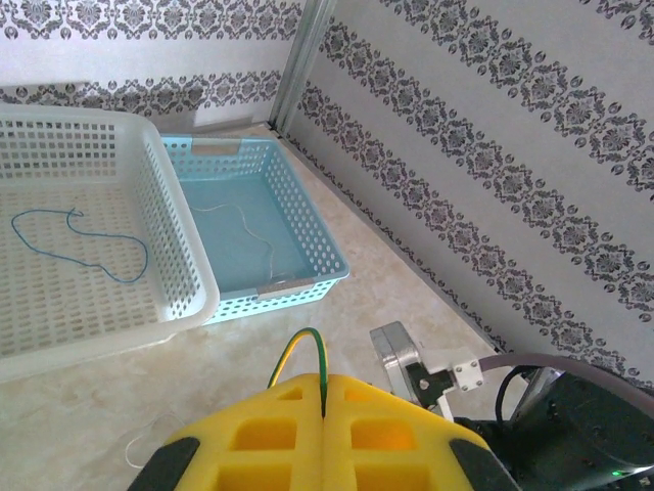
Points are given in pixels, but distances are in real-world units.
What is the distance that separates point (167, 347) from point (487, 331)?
1.890 ft

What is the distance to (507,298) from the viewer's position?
0.71 metres

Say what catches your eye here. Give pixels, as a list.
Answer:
- white cable (245, 220)

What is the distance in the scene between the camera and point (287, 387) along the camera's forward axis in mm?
83

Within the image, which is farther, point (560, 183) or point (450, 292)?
point (450, 292)

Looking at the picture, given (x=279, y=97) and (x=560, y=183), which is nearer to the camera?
(x=560, y=183)

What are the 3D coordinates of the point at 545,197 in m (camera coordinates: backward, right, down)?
(-0.613, 0.346, -0.078)

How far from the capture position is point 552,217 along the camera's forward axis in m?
0.61

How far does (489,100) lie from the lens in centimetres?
61.7

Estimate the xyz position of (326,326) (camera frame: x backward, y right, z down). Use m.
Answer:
(-0.582, 0.009, 0.112)

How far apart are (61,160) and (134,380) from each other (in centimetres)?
32.2

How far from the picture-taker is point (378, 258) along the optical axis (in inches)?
28.32

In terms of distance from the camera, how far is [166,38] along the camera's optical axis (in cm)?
60.5

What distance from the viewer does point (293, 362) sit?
526mm

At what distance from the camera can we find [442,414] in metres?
0.24

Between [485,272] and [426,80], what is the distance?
35.0cm

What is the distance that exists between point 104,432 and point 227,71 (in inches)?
23.94

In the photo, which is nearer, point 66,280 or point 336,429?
point 336,429
